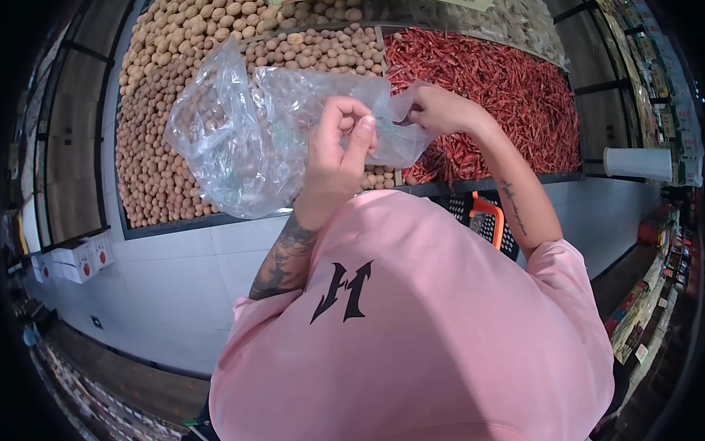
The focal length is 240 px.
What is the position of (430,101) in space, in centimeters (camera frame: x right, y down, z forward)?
(10.4, -16.0, 27.6)

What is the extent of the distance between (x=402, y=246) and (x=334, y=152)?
14.2 cm

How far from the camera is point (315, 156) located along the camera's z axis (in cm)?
22.6

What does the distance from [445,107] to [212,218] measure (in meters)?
0.513

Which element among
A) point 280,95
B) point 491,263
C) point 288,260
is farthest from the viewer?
point 280,95

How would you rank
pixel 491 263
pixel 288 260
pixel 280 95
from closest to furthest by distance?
pixel 491 263, pixel 288 260, pixel 280 95

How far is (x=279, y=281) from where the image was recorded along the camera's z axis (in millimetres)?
327

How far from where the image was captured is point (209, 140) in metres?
0.340

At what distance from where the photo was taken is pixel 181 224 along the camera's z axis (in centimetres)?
47.7

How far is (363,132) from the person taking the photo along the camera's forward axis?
0.220 metres

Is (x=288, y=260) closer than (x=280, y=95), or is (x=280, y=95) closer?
(x=288, y=260)

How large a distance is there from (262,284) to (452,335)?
0.904 ft

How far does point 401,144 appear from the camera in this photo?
11.47 inches

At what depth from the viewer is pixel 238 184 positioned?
35.9 cm

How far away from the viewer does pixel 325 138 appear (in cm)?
21.3

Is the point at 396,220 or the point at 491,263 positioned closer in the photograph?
the point at 491,263

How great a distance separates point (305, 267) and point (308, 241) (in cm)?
6.2

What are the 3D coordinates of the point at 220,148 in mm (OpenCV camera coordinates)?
(-239, -127, 362)

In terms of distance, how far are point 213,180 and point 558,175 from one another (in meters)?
0.958

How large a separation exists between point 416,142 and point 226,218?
16.66 inches

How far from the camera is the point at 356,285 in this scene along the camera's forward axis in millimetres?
225

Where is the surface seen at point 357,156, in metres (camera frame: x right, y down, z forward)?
(0.004, -0.063, 0.226)
